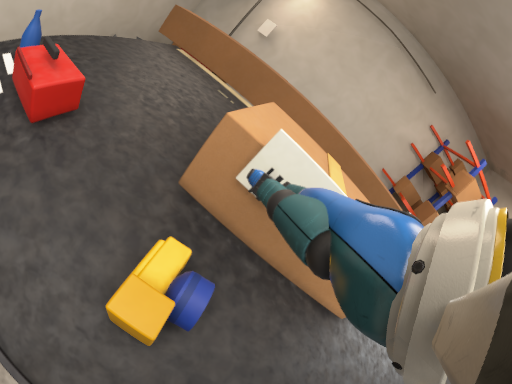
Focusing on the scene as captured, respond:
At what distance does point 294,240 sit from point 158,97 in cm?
96.8

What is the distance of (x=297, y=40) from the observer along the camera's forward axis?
2.739m

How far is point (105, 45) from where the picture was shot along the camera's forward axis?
31.06 inches

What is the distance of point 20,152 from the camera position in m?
0.278

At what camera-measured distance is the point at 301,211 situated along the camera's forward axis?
98 millimetres

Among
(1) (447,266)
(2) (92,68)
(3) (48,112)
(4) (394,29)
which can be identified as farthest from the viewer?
(4) (394,29)

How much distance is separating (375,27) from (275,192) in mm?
3819

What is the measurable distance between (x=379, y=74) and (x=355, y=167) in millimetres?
2187

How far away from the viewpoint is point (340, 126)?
3.179 m

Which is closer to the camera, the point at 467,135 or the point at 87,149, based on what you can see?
the point at 87,149

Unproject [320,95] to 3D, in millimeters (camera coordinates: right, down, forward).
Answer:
(1029, -1539, 3055)

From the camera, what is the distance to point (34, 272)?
0.691 feet

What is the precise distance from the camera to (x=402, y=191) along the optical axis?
2.990 meters

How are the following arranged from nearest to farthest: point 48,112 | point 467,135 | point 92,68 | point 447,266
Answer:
point 447,266
point 48,112
point 92,68
point 467,135

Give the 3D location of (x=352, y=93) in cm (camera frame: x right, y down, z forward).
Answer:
(152.5, -155.6, 288.3)

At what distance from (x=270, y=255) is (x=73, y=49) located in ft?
4.192

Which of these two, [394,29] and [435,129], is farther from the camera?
[435,129]

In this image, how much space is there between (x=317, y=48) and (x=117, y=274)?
3605mm

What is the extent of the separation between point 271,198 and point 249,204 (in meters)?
0.443

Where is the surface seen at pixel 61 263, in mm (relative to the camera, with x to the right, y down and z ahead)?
(-362, 133, 263)

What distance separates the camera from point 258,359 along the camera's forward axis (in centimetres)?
40.1

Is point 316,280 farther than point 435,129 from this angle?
No

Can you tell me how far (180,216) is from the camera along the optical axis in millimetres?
540
